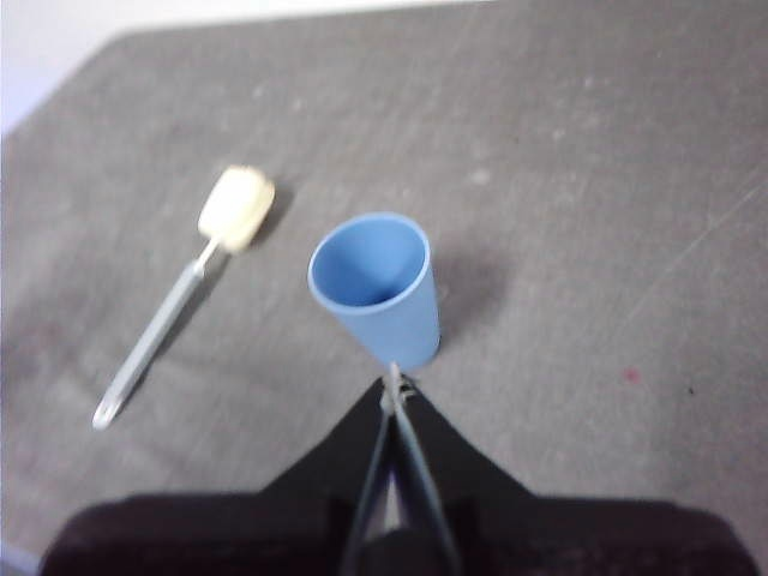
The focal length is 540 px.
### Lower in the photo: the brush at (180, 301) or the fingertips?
the fingertips

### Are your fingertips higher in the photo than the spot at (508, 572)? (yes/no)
yes

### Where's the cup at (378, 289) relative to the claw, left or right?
left

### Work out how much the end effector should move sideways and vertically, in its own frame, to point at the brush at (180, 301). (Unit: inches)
left by 7.9 inches, then down by 5.0 inches

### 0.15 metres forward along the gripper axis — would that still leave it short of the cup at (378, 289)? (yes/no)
yes

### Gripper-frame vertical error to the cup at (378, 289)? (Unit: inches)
down by 3.2 inches

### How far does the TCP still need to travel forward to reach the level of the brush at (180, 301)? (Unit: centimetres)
about 35.7 centimetres

